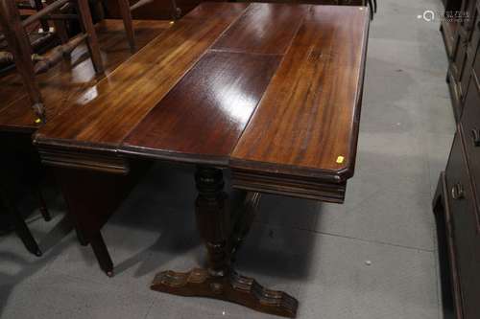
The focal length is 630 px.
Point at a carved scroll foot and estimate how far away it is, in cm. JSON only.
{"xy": [226, 289], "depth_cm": 252.1}
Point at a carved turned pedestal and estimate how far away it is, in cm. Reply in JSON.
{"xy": [222, 255], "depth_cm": 245.1}
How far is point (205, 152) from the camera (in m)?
1.99
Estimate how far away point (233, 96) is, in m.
2.25
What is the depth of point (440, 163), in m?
3.27
